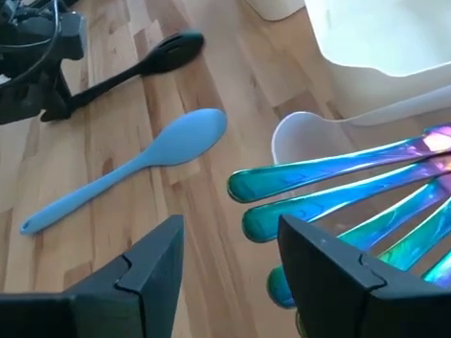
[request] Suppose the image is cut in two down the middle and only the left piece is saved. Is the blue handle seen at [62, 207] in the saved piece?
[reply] Yes.
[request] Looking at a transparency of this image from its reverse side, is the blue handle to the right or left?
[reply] Right.
